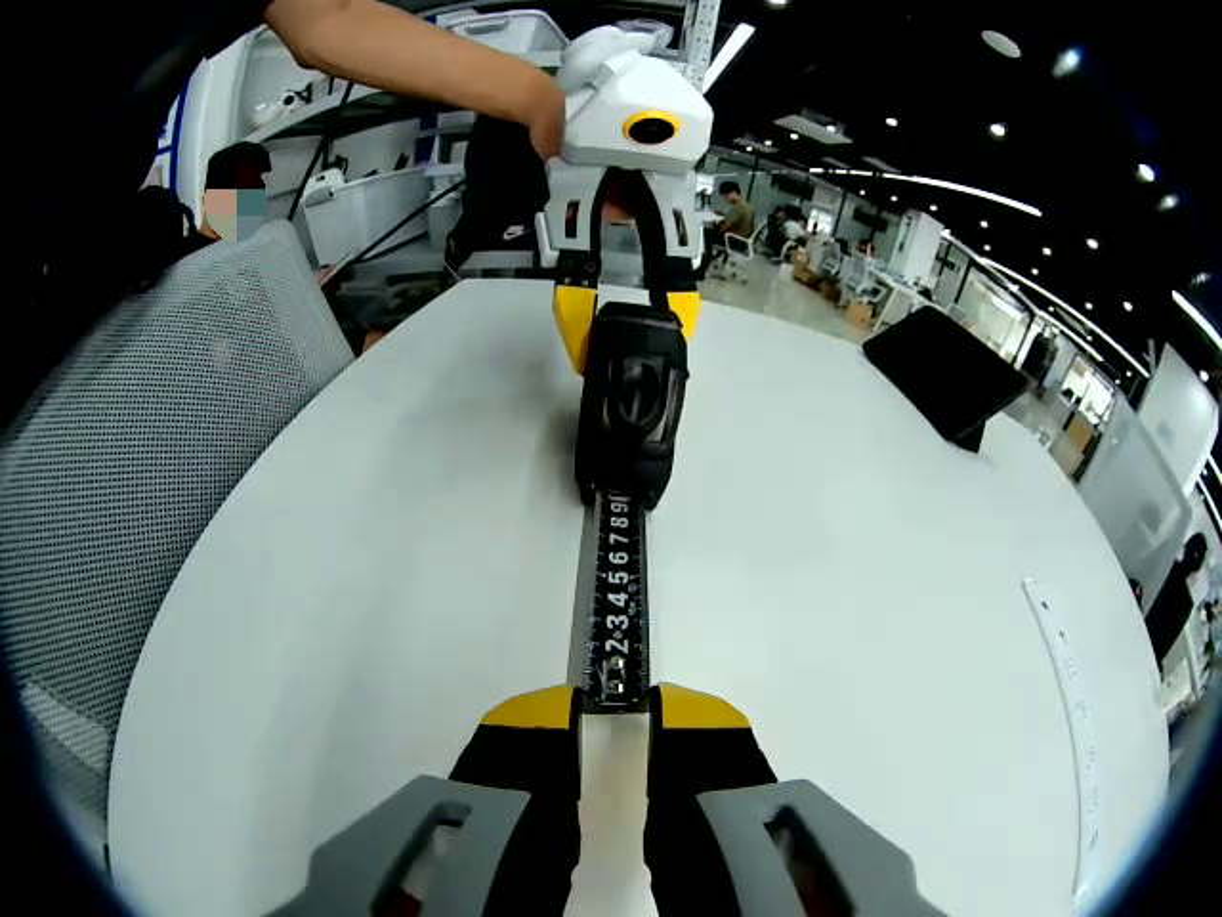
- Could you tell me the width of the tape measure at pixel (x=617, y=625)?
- 21 mm.
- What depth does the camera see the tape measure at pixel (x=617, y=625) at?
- 142 mm.
